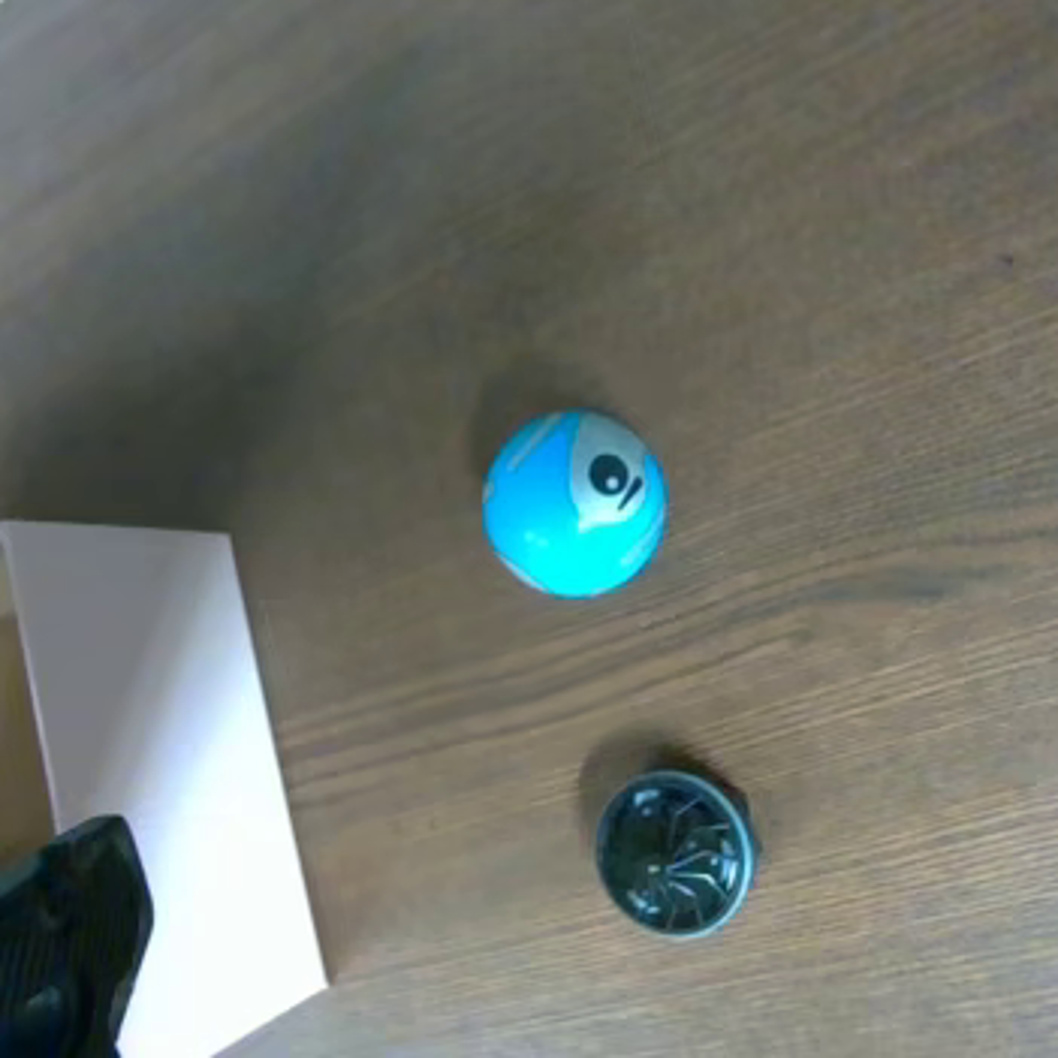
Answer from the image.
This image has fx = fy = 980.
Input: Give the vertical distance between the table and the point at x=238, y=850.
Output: 2.8 centimetres.
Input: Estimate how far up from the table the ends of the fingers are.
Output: 23.7 centimetres.
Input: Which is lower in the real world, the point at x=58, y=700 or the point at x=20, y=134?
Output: The point at x=20, y=134.
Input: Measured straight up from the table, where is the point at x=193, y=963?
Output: 6.1 centimetres.
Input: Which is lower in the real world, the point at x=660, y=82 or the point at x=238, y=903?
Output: The point at x=660, y=82.
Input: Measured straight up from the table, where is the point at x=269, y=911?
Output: 2.1 centimetres.
